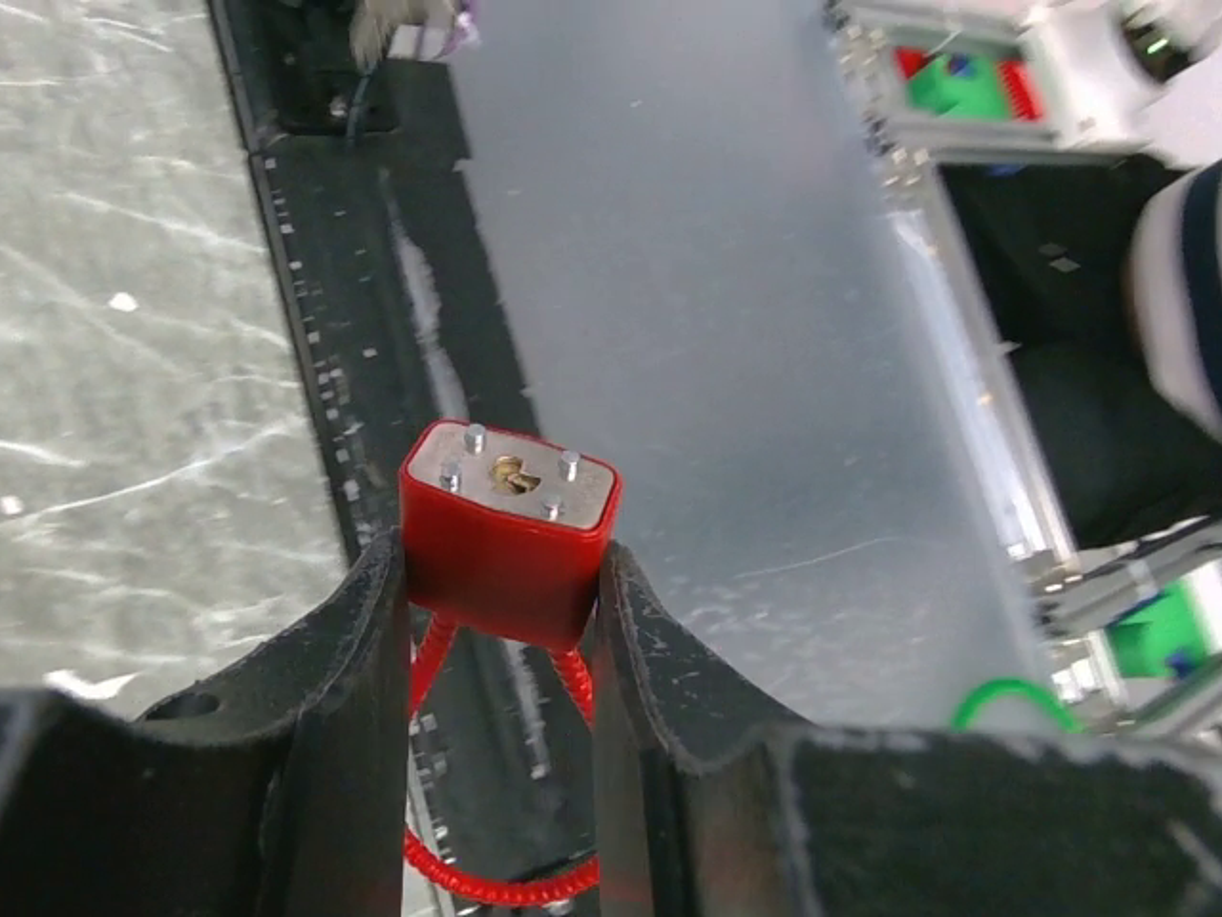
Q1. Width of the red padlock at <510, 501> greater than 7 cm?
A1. no

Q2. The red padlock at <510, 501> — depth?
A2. 12.4 cm

